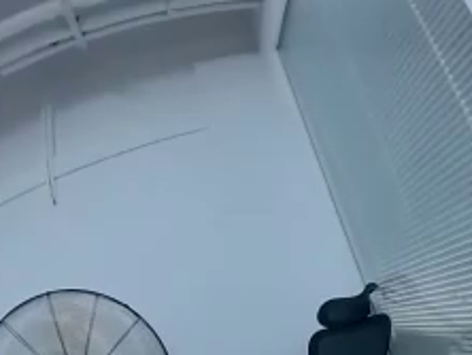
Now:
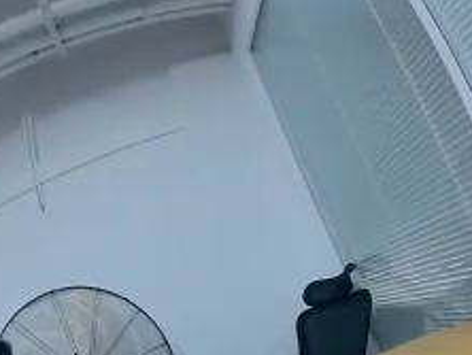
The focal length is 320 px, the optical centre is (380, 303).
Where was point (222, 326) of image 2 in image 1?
[228, 340]
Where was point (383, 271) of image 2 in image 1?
[408, 294]
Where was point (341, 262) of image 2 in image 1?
[361, 280]
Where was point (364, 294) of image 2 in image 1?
[384, 319]
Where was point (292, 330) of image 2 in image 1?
[303, 351]
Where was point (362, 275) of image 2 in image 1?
[384, 296]
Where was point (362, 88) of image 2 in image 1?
[391, 83]
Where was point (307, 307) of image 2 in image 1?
[320, 327]
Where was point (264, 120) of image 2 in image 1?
[289, 121]
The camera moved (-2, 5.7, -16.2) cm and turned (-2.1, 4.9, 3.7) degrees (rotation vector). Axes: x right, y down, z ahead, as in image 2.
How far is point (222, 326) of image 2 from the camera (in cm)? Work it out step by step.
Same point in image 1: (228, 340)
Lens distortion: too large to triangulate
Depth by eye ~ 150.2 cm
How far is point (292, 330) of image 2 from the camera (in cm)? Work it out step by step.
Same point in image 1: (303, 351)
Lens distortion: small
With the camera's turn undone = (303, 351) rotated by (2.1, -4.9, -3.7) degrees = (277, 346)
Shift in y = 346 - 330 = 16 px
Pixels from centre = 346 - 303 = 43 px
Depth = (focal length * move down - pixels from centre * move ahead) / shift = (320 * 5.7 - 43 * (-16.2)) / 16 = (1824 - (-696.6)) / 16 = 2520.6 / 16 = 157.5 cm
